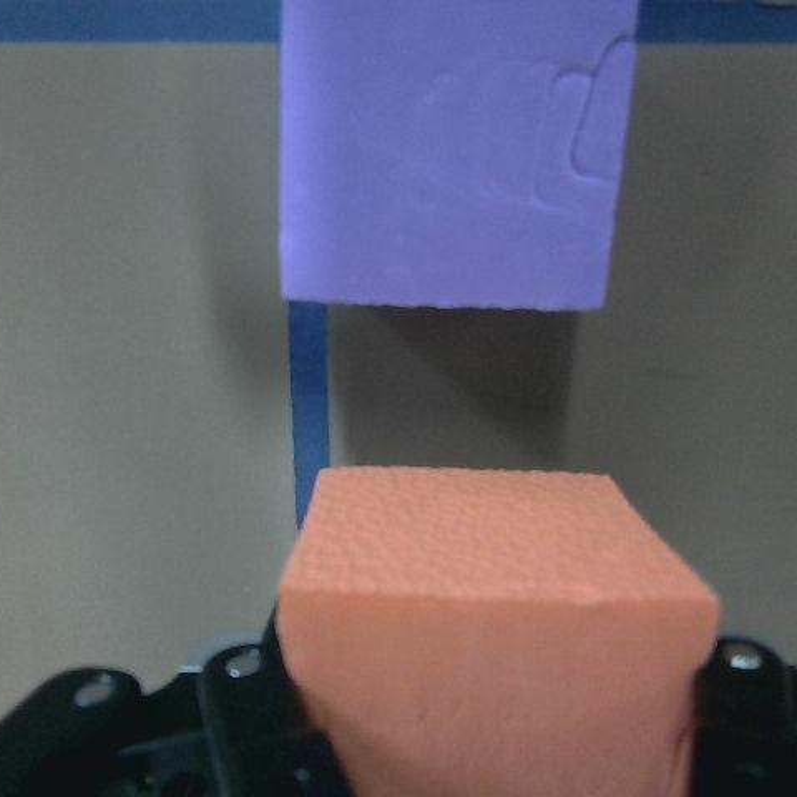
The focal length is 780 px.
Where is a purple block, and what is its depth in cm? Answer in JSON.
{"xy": [454, 128], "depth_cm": 13.2}
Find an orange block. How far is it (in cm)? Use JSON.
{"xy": [493, 635], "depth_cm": 10.5}
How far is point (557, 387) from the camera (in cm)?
20.8
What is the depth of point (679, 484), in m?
0.215
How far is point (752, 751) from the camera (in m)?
0.098
